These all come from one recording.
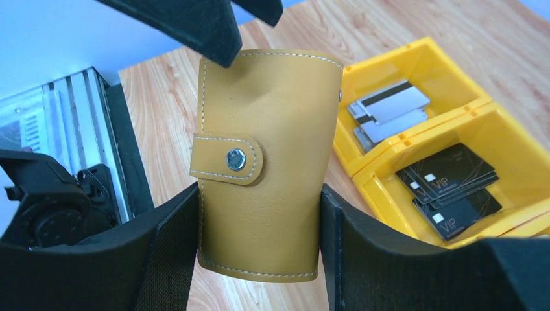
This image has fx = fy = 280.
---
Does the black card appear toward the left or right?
right

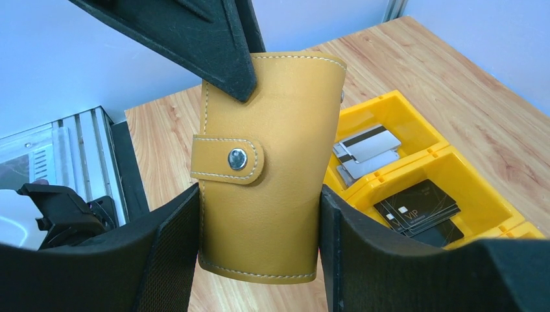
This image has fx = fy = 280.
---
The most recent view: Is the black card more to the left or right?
right

